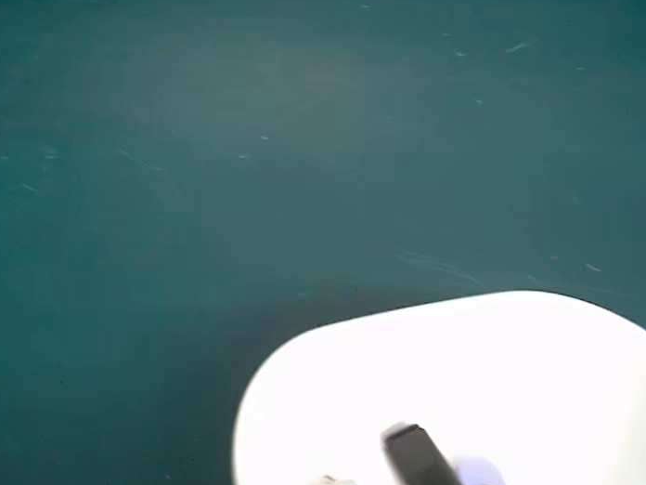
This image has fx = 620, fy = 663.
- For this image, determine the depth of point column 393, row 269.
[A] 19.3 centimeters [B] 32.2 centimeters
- [B]
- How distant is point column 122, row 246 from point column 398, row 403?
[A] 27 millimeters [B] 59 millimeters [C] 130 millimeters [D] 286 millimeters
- [C]
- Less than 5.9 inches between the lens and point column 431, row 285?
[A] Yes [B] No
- [B]
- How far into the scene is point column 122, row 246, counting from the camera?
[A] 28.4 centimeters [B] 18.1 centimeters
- [A]
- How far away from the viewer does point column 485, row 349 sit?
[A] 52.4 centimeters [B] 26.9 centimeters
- [B]
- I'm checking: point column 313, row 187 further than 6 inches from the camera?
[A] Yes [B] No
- [A]
